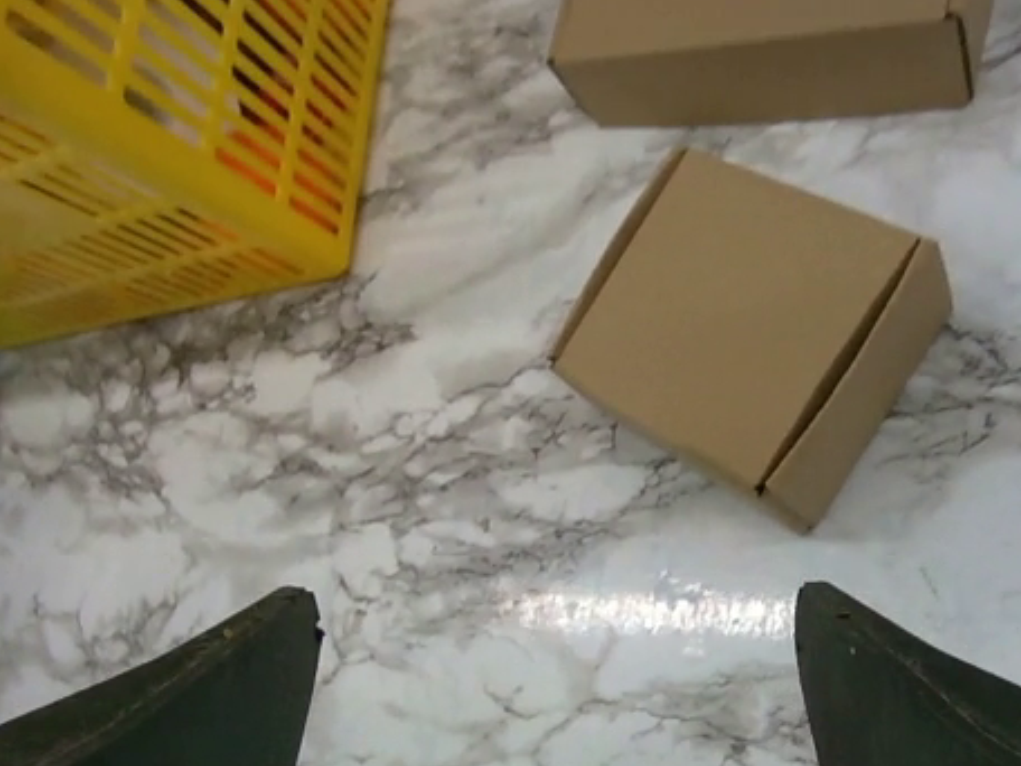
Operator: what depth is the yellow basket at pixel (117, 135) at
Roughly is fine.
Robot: 36 cm
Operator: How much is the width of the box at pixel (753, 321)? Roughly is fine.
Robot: 12 cm
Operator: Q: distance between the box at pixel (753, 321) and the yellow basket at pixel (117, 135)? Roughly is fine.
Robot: 27 cm
